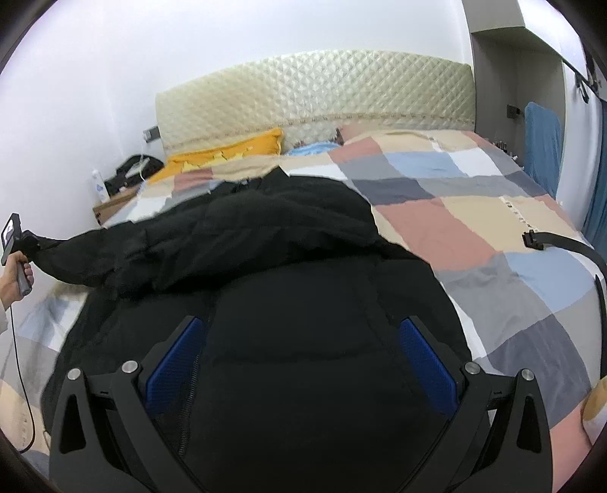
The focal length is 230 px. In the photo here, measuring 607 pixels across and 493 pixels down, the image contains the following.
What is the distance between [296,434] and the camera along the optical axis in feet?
0.439

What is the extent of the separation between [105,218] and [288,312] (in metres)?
1.397

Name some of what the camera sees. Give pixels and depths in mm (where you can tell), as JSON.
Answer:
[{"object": "quilted cream headboard", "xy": [315, 91], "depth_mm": 921}, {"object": "white wall", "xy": [95, 76]}, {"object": "bed", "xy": [474, 228], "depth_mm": 402}]

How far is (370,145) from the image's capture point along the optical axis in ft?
2.522

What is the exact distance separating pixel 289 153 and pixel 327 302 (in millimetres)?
849

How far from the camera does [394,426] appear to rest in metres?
0.128

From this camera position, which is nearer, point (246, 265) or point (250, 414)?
point (250, 414)

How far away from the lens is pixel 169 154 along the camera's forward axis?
1.103 meters

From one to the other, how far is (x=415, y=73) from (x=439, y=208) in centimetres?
85.3

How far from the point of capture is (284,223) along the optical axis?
297mm

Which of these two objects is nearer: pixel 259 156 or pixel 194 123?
pixel 259 156

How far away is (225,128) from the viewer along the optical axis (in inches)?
40.52

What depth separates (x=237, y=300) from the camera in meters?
0.264

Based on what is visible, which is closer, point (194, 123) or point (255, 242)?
point (255, 242)

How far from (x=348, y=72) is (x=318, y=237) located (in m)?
0.999

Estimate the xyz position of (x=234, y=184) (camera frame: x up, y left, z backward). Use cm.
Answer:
(17.7, 18.1, -59.8)

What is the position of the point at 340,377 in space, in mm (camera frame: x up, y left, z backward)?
(-107, -32, -173)

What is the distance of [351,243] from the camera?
0.318 m
